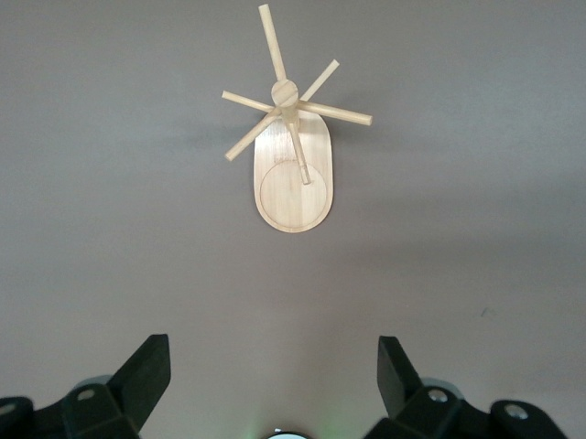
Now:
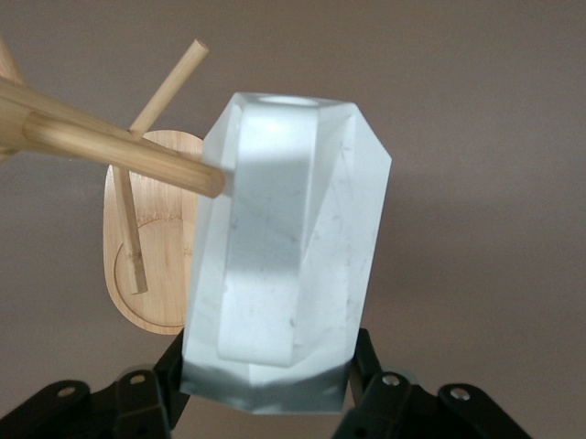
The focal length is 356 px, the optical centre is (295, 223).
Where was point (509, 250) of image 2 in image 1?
[518, 179]
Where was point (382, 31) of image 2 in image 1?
[428, 31]
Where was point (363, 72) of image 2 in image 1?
[414, 60]
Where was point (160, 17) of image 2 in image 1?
[285, 34]
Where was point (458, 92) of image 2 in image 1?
[481, 70]
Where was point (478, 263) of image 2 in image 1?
[495, 188]
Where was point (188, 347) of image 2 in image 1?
moved
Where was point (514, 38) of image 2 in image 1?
[524, 28]
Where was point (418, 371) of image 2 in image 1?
[452, 262]
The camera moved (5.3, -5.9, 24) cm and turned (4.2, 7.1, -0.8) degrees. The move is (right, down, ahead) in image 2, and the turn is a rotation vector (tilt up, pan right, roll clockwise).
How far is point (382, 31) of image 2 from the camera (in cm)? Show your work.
In image 1: (428, 31)
Lens distortion: small
Without the rotation = (428, 31) rotated by (-4.2, -7.1, 0.8) degrees = (378, 71)
Shift in y = 71 − 31 = 40 px
Pixels from centre = 71 − 223 = -152 px
Depth = (focal length × move down − pixels from centre × move ahead) ÷ shift = (356 × (-5.9) − (-152) × 24) ÷ 40 = (-2100.4 − (-3648)) ÷ 40 = 1547.6 ÷ 40 = 38.7 cm
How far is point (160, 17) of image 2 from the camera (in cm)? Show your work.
In image 1: (285, 34)
Lens distortion: small
Without the rotation = (285, 34) rotated by (-4.2, -7.1, 0.8) degrees = (244, 64)
Shift in x = 244 − 160 = 84 px
Pixels from centre = 244 − 295 = -51 px
Depth = (focal length × move right − pixels from centre × move ahead) ÷ shift = (356 × 5.3 − (-51) × 24) ÷ 84 = (1886.8 − (-1224)) ÷ 84 = 3110.8 ÷ 84 = 37.0 cm
